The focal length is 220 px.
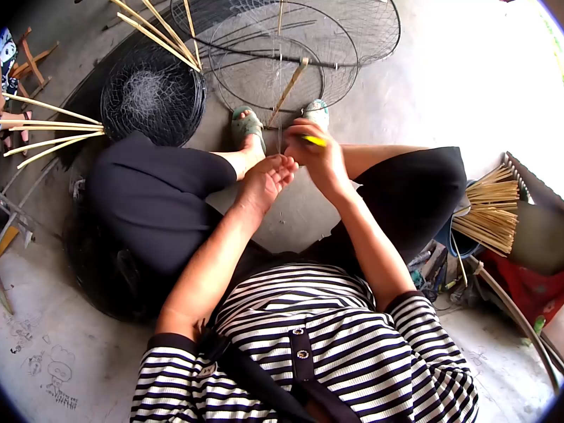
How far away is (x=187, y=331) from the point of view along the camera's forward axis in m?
0.25

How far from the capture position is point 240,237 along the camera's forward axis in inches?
13.74

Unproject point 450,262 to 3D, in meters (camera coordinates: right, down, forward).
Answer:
(0.851, 0.259, 0.835)

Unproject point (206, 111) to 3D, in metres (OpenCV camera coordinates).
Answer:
(-0.228, -0.304, 0.580)

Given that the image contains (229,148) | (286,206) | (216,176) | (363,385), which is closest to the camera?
(363,385)

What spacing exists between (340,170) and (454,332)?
96.9 centimetres

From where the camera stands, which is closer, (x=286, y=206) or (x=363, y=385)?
(x=363, y=385)

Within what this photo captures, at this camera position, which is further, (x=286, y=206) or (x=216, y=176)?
(x=286, y=206)

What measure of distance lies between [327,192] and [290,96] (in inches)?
16.49

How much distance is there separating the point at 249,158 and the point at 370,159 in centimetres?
28.7

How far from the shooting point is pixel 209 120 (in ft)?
1.91

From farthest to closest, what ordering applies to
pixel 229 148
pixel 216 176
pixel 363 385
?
1. pixel 229 148
2. pixel 216 176
3. pixel 363 385

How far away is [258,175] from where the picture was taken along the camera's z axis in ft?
1.19

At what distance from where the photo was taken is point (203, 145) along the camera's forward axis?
0.61 metres

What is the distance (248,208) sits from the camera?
0.35m

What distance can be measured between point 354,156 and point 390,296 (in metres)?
0.30

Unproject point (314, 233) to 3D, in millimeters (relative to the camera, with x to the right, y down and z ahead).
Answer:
(108, 72, 712)

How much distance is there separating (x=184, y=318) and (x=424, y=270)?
3.104 feet

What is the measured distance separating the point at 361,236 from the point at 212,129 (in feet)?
1.68

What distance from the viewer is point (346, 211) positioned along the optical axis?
1.051 feet

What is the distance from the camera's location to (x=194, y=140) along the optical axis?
0.60 metres

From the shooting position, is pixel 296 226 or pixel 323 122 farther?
pixel 296 226

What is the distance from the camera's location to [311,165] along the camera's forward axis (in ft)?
1.06
